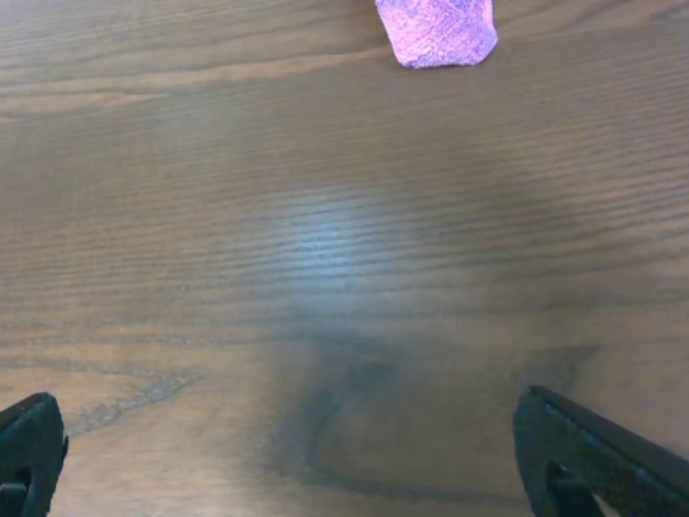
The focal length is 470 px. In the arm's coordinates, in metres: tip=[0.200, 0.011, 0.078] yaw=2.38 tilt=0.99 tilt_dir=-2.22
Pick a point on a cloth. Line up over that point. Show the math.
Cloth: at (441, 30)
Where the gripper would land: (318, 478)
Error right in the image: about 0.077 m
Error up in the image: about 0.215 m
Image right, in the arm's axes = (cos(yaw), sin(yaw)) = (cos(2.38), sin(2.38)) = (-0.724, 0.690)
Image up, in the arm's axes = (-sin(yaw), cos(yaw)) = (-0.690, -0.724)
Move = error right * image right + error up * image up = 0.077 * (-0.724, 0.690) + 0.215 * (-0.690, -0.724) = (-0.204, -0.103) m
Goal = tip + move = (0.200, 0.011) + (-0.204, -0.103) = (-0.004, -0.092) m
Length of the move = sqrt((-0.204)^2 + (-0.103)^2) = 0.229 m
Lined up before moving (within 0.02 m)? 0.229 >= 0.02, so no
